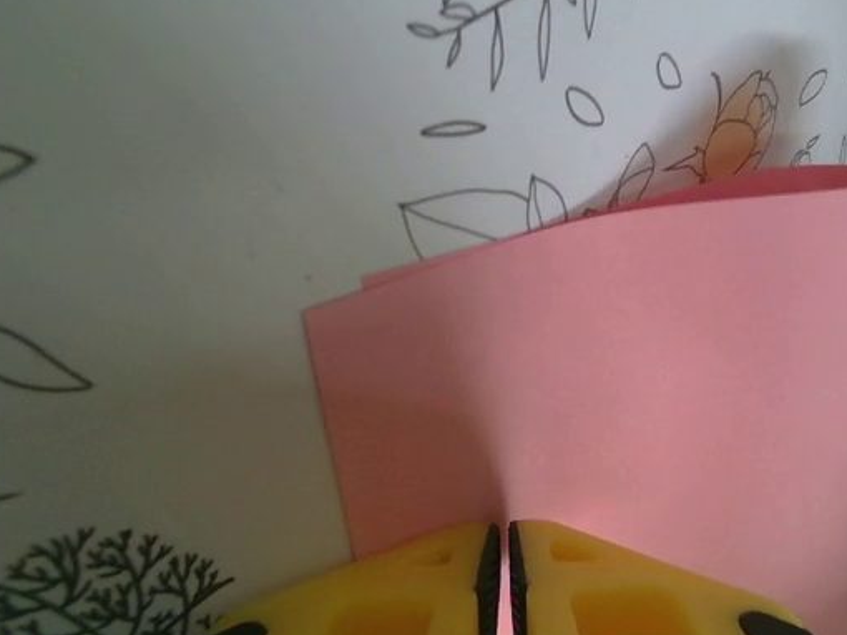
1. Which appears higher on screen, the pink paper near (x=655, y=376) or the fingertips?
the pink paper near (x=655, y=376)
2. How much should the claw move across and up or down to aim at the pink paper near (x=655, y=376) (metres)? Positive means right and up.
(0.022, 0.022)
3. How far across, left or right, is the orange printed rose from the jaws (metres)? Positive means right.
0.037
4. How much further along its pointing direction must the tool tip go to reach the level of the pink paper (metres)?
0.011
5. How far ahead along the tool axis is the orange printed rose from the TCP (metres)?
0.032
